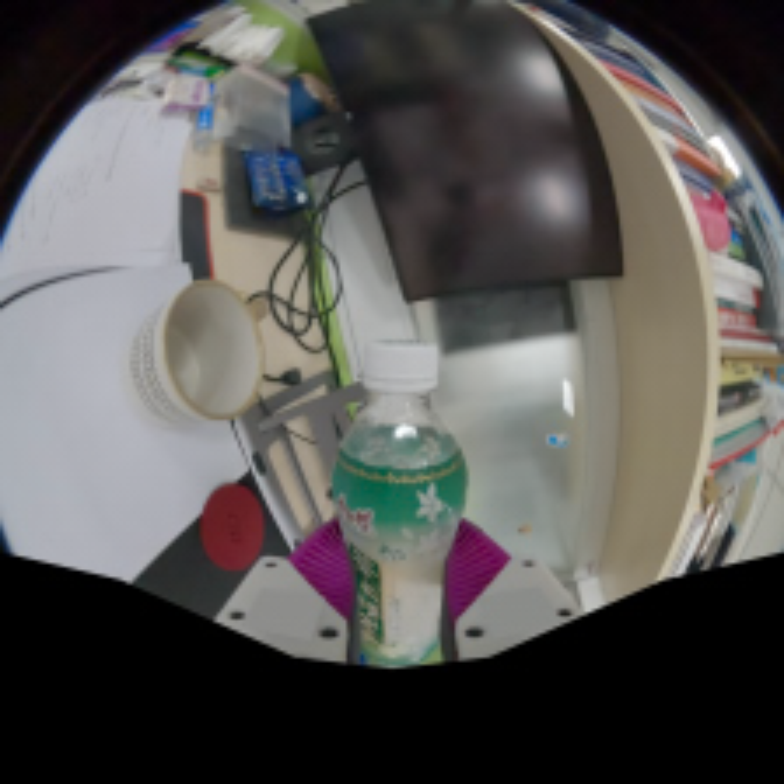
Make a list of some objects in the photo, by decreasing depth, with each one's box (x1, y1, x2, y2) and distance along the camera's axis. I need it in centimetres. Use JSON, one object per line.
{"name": "black cable", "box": [248, 164, 368, 364], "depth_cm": 40.3}
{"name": "red round coaster", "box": [200, 486, 266, 570], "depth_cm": 23.6}
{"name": "white mug", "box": [126, 280, 266, 427], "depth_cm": 21.1}
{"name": "pink object", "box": [290, 518, 354, 620], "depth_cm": 10.3}
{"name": "pink object", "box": [444, 522, 511, 623], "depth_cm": 10.1}

